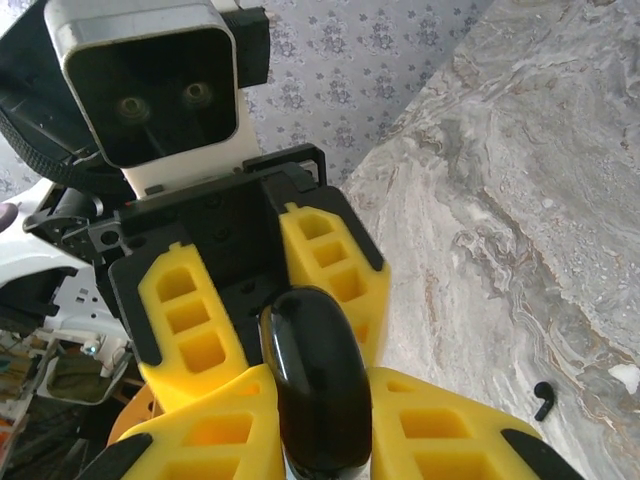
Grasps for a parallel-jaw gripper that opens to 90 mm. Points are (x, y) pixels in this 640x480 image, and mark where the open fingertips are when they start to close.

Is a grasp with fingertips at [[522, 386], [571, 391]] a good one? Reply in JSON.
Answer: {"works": true}

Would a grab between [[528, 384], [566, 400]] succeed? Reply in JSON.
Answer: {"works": true}

